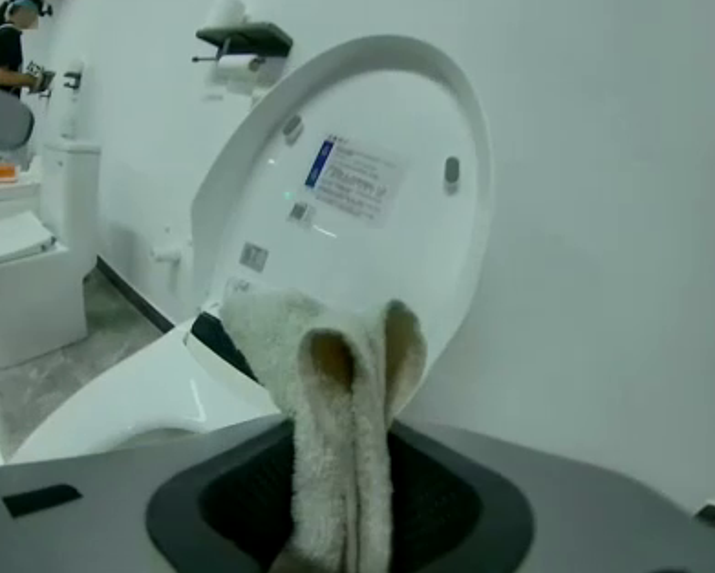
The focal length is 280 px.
- farther from viewpoint the spot at (x=370, y=79) vs the folded cloth at pixel (x=337, y=425): the spot at (x=370, y=79)
- farther from viewpoint the spot at (x=544, y=343) vs the spot at (x=441, y=273): the spot at (x=544, y=343)
- farther from viewpoint the spot at (x=185, y=64) vs the spot at (x=99, y=306): the spot at (x=99, y=306)
- farther from viewpoint the spot at (x=545, y=85) vs the spot at (x=573, y=390): the spot at (x=573, y=390)
